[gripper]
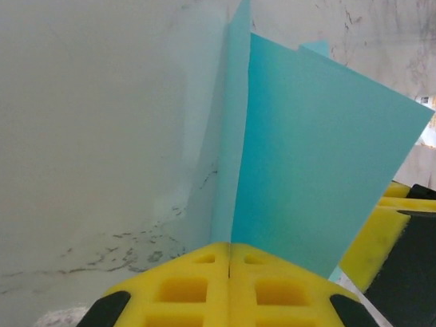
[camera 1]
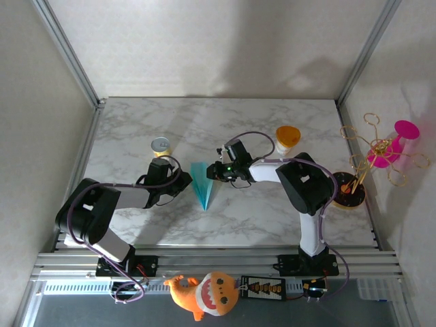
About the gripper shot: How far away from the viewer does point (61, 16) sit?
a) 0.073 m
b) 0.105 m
a
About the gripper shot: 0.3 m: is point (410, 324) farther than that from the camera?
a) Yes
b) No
b
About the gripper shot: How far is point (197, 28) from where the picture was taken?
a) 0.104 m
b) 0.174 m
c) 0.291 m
a
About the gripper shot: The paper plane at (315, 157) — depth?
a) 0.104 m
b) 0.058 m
a
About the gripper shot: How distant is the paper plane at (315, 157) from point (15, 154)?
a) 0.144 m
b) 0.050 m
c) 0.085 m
c
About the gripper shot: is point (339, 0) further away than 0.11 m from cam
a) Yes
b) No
a
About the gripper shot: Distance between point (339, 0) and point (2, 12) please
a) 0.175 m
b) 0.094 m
a
